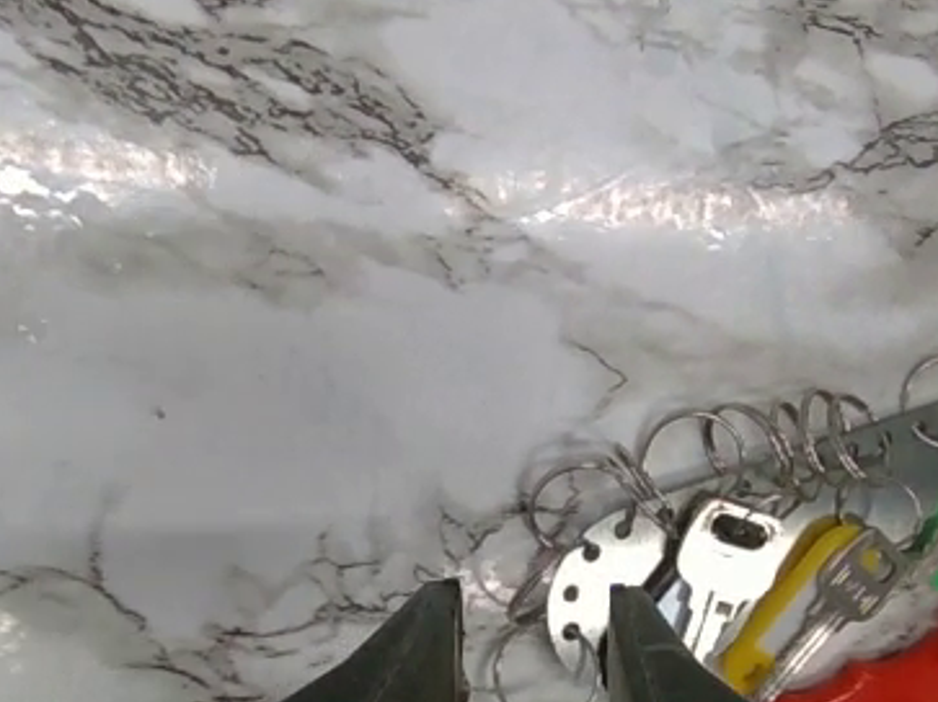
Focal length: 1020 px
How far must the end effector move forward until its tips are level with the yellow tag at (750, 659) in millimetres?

About 39 mm

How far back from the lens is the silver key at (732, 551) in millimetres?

About 223 mm

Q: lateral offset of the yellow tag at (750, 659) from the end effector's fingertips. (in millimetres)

Right by 47 mm

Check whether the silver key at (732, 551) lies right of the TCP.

Yes

